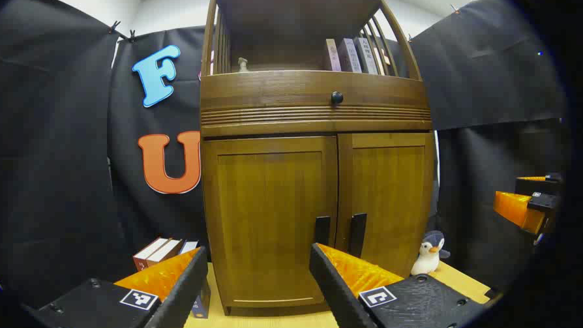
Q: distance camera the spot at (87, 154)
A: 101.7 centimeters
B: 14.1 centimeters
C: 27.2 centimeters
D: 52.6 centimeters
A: D
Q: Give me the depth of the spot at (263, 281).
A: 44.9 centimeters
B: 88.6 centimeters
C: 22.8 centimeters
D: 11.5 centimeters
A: A
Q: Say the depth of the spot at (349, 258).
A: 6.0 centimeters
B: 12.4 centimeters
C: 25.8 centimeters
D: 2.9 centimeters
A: B
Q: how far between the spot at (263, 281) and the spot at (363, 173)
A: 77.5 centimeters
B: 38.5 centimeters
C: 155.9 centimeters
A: B
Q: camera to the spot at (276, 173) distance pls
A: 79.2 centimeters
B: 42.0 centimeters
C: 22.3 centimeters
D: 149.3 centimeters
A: B
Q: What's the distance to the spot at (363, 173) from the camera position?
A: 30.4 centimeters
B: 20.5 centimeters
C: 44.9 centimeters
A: C
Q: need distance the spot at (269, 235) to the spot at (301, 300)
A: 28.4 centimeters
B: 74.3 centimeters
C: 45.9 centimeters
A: A
